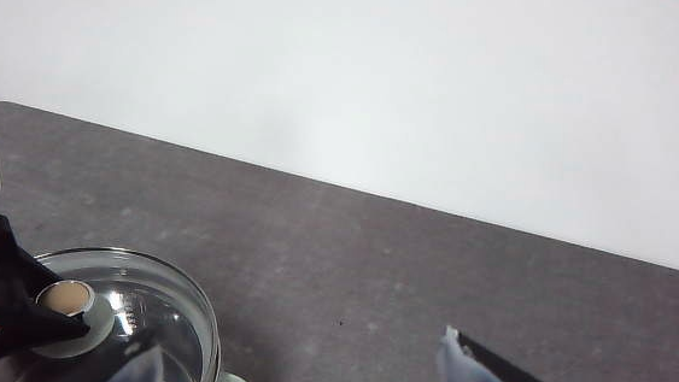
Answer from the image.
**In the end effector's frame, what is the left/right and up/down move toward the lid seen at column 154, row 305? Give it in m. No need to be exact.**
Left by 0.14 meters / down by 0.18 meters

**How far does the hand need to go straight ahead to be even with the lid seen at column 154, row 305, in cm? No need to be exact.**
Approximately 36 centimeters

